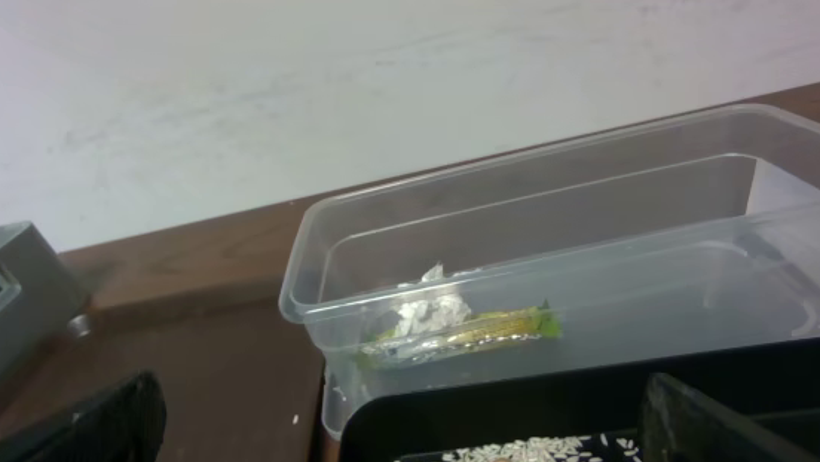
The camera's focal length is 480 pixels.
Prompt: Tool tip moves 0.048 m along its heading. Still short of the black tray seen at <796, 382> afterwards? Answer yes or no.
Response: Yes.

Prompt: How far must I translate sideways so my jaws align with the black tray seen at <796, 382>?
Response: Right by 0.197 m.

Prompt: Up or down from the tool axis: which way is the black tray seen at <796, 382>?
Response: Down.

